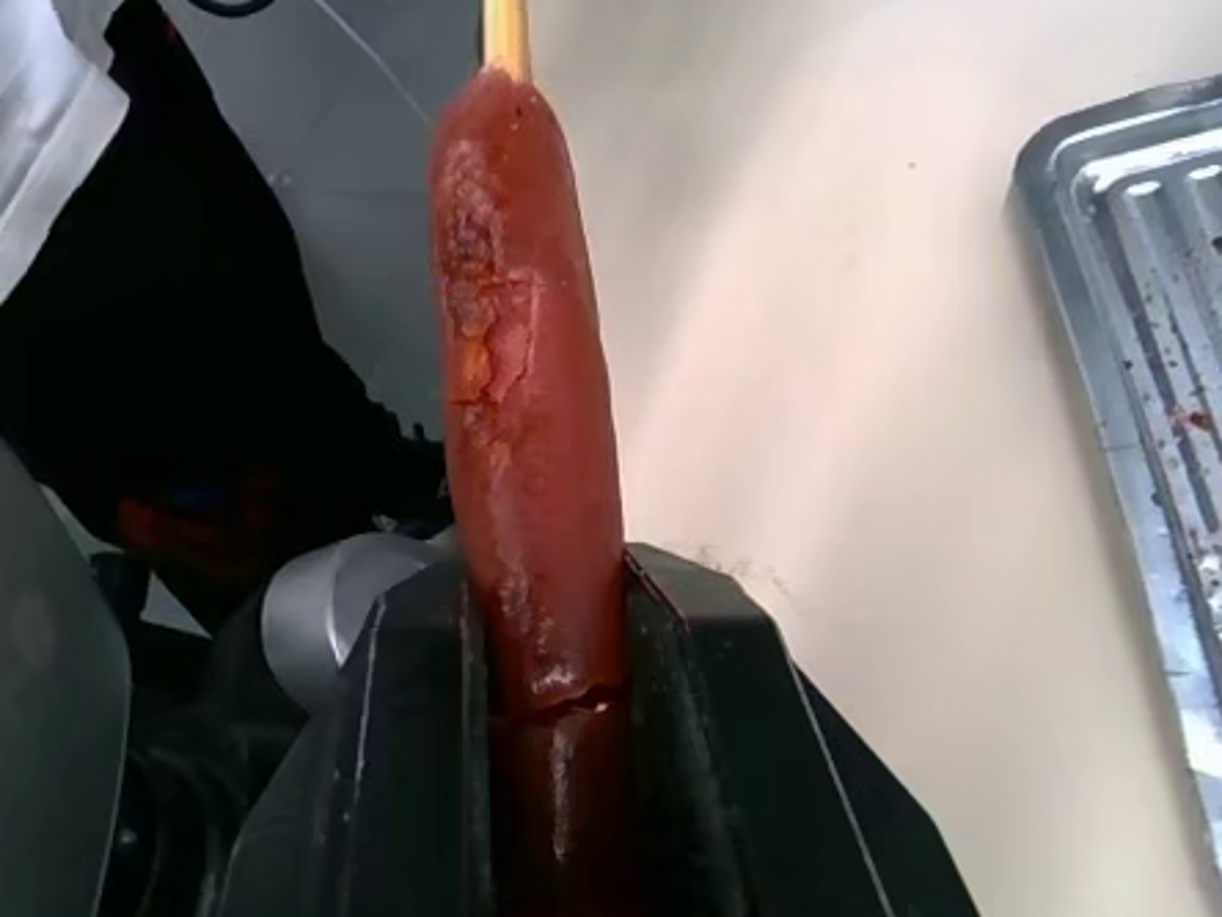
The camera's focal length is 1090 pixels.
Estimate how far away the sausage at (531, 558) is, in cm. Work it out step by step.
Real size ≈ 1.3 cm
Endpoints: (466, 564), (625, 551)
Apparent size = √((625 - 466)² + (564 - 551)²) = 160 px
Depth = focal length × real size / apparent size = 1090 × 1.3 / 160 = 8.9 cm
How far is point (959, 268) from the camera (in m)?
0.278
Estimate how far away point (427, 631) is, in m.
0.077
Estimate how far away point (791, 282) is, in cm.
30.4
